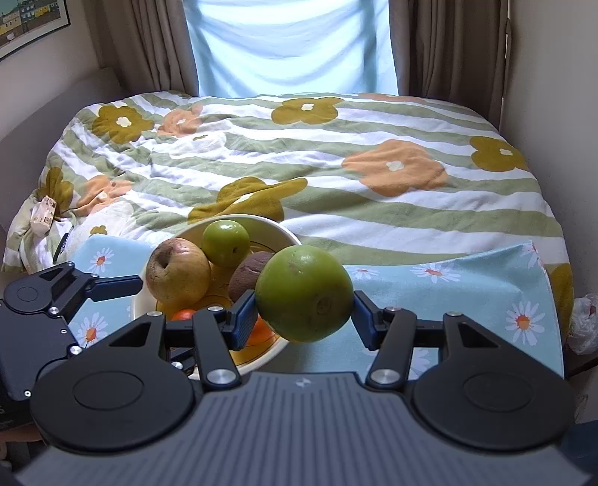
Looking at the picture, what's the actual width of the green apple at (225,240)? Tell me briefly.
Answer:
0.052 m, roughly.
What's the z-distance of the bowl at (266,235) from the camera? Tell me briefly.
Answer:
0.320 m from the camera.
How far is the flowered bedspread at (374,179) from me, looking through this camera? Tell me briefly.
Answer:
0.678 m.
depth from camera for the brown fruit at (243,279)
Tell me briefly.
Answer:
Close to 0.260 m.
